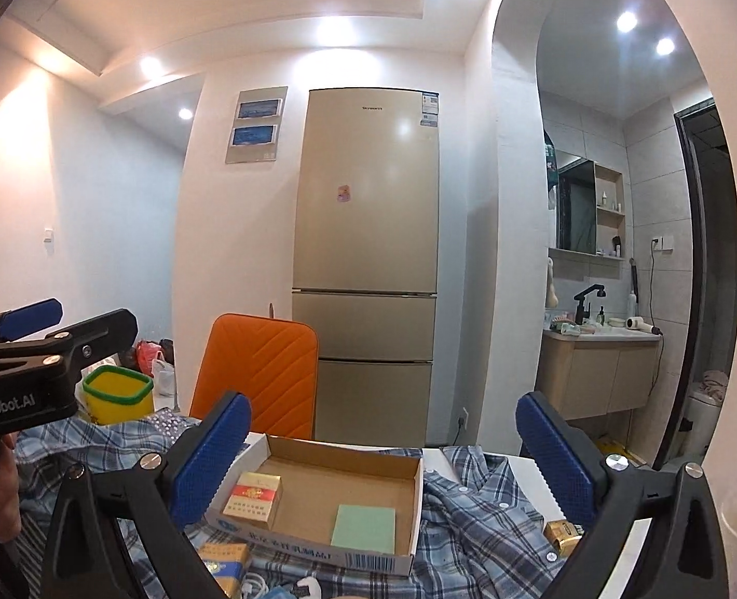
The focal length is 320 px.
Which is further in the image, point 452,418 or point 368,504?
point 452,418

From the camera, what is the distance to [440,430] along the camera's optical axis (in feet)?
5.495

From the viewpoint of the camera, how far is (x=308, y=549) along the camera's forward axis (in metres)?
0.239

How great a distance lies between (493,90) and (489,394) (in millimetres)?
1321

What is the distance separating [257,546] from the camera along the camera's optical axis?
25.3 centimetres

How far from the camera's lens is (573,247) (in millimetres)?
1506

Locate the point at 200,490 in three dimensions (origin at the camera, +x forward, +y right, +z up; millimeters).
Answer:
(68, -48, -53)

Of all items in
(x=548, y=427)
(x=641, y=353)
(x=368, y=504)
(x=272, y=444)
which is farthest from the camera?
(x=641, y=353)

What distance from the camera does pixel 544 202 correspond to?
1.134 m

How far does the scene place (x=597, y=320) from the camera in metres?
1.521

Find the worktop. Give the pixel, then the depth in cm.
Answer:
(519,462), 43.7 cm

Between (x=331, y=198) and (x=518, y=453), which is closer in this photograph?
(x=331, y=198)

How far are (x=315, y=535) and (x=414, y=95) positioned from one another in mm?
1329

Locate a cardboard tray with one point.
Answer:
(415,489)

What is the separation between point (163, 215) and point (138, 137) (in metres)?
0.927

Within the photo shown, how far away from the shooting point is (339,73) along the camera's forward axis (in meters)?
1.525

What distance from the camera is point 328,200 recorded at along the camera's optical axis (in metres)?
1.089

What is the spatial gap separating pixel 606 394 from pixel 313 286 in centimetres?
143.5

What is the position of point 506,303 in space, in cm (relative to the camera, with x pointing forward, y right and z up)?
(117.0, 53.9, -1.7)
